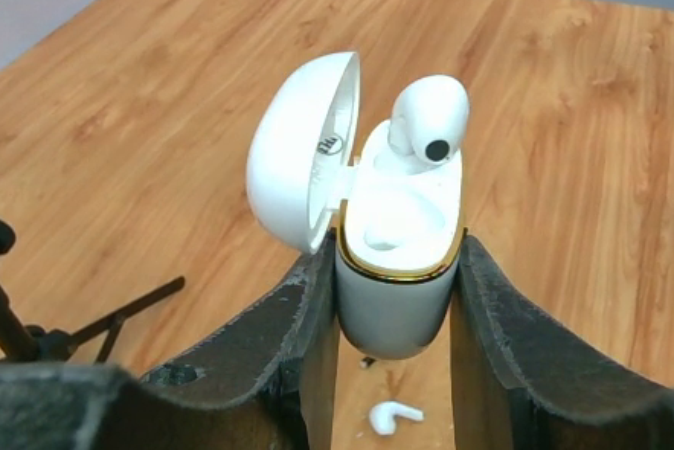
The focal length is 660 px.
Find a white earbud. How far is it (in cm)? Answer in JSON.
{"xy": [432, 106], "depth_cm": 12.9}
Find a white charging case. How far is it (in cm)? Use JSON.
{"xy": [400, 235], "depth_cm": 11.6}
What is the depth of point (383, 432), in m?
0.376
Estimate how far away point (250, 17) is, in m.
0.726
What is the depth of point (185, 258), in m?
0.483
